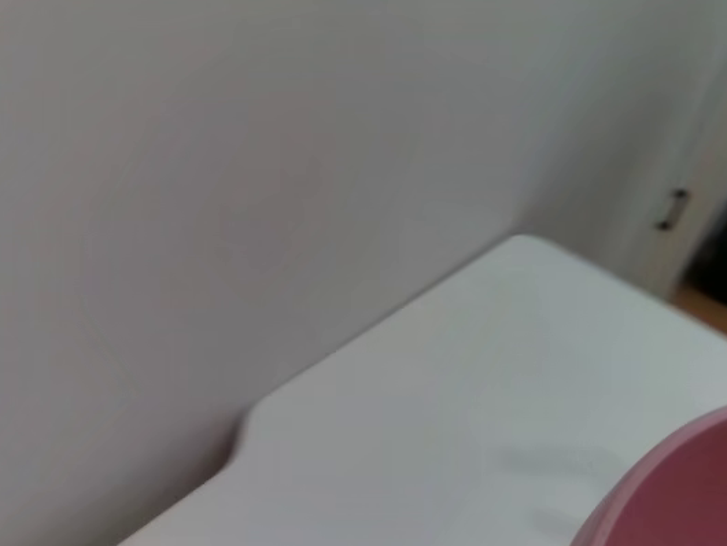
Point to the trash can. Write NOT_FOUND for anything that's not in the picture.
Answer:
NOT_FOUND
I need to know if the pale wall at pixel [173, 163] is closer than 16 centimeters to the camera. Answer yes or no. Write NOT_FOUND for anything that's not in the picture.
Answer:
no
